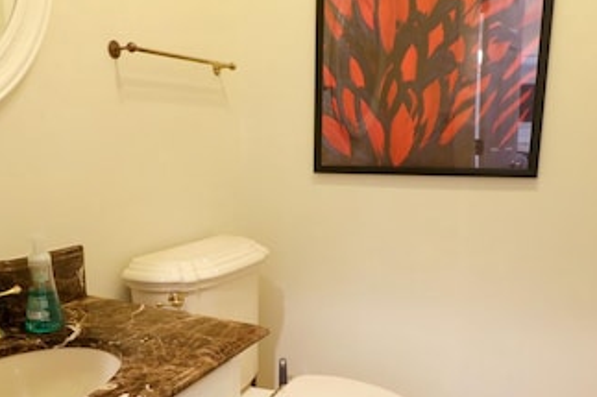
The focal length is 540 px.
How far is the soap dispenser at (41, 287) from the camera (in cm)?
116.7
